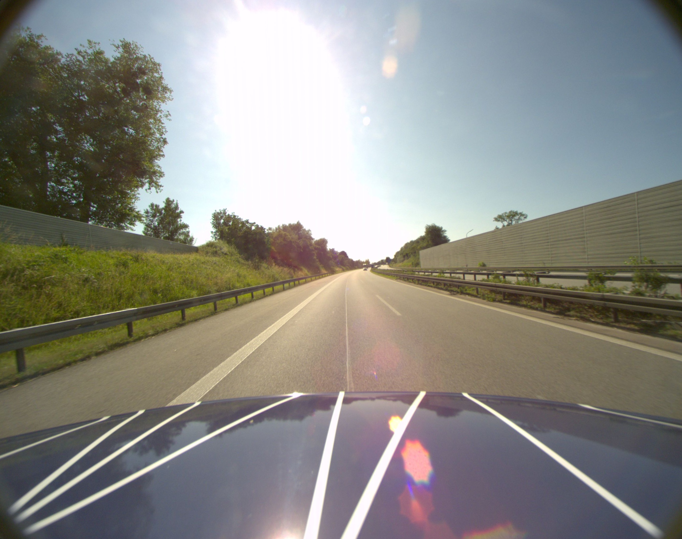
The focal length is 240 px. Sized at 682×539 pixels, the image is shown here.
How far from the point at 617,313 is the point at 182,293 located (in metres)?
16.7

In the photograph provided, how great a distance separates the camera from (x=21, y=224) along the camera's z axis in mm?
10435

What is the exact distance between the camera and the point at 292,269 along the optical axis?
41525mm

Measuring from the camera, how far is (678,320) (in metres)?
4.27

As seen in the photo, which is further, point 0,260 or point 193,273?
point 193,273

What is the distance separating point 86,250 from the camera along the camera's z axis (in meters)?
13.2

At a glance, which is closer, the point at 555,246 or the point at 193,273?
the point at 193,273

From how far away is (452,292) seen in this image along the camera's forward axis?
46.1 ft

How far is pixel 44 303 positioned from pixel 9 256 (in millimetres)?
3077

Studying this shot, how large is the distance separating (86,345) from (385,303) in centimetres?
1015

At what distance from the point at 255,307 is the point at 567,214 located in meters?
30.7

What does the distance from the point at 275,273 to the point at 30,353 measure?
1012 inches

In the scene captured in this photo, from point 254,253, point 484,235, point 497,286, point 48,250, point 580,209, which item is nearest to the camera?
point 497,286

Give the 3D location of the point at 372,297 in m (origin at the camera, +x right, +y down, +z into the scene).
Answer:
(1.71, 1.41, 13.59)

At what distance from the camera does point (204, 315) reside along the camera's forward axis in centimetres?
985

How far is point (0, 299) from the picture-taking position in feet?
21.7

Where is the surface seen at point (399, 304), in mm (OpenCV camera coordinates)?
(2540, 1439, 10626)

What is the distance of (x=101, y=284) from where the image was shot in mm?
9638

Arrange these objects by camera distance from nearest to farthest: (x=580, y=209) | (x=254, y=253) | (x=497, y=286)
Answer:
(x=497, y=286) < (x=580, y=209) < (x=254, y=253)

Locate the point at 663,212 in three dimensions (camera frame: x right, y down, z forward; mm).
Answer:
(22594, -4185, 16868)

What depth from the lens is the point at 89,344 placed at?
6.63 metres

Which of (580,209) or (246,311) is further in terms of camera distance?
(580,209)

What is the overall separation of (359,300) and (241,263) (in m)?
19.2
